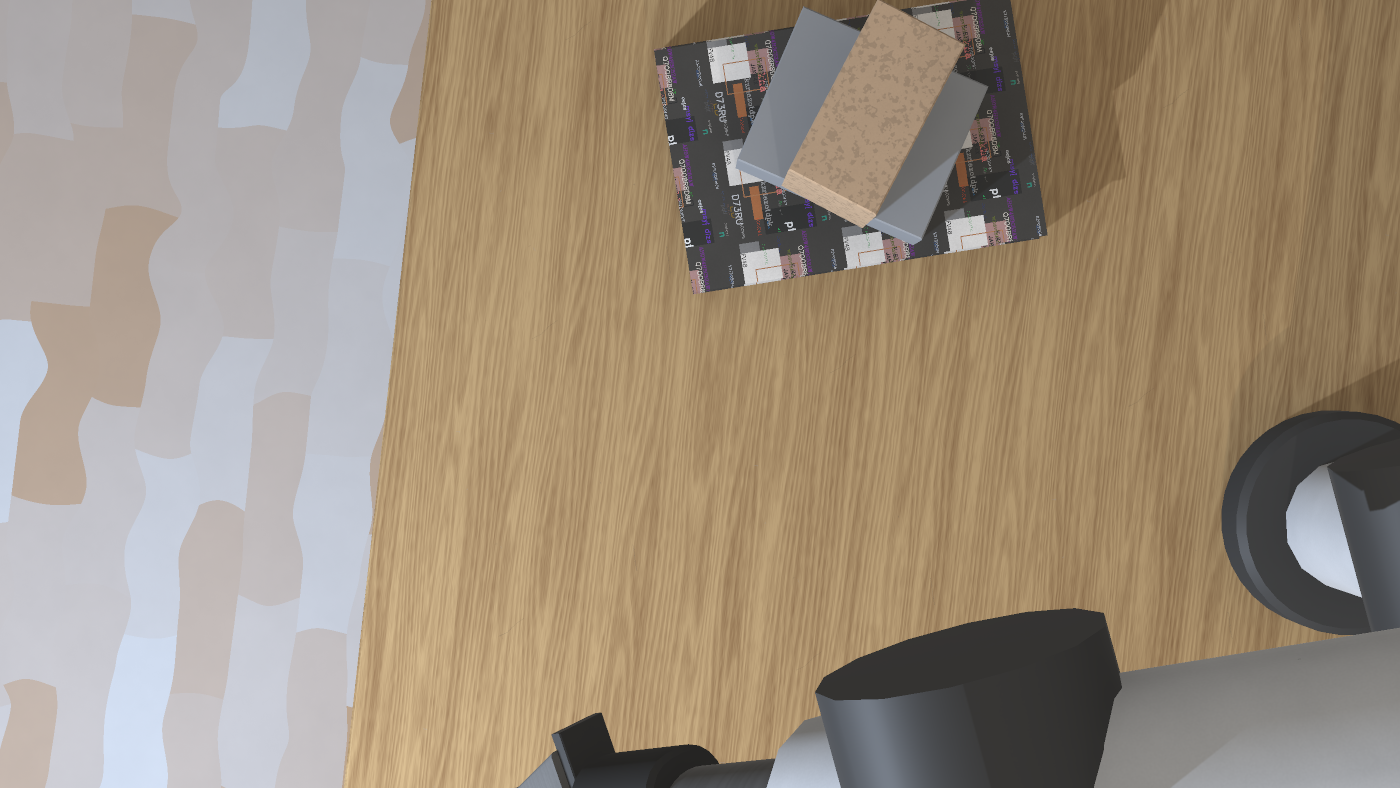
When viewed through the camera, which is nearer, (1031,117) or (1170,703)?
(1170,703)

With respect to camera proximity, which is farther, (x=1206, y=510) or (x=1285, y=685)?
(x=1206, y=510)

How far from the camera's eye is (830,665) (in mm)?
956

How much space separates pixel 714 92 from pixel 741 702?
13.12 inches

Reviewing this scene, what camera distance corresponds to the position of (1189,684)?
1.640 feet

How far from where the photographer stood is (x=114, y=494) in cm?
165.6

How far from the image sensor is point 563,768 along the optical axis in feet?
2.199

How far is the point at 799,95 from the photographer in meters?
0.891

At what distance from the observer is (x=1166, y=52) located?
0.952 metres

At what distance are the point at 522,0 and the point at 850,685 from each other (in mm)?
545

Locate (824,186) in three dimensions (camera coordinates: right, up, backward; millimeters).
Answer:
(59, 98, -820)

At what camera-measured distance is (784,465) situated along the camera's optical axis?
0.955 meters

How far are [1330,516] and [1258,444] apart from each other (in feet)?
0.288

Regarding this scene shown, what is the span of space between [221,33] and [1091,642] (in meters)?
1.349

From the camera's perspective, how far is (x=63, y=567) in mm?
1657

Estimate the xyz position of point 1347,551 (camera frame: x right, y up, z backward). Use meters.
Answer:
(0.312, -0.076, -0.835)

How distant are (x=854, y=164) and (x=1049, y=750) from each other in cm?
39.6

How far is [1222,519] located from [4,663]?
1.201 m

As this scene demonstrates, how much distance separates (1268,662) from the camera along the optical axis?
0.500m

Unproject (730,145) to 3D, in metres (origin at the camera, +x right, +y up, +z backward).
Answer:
(0.016, 0.133, -0.929)
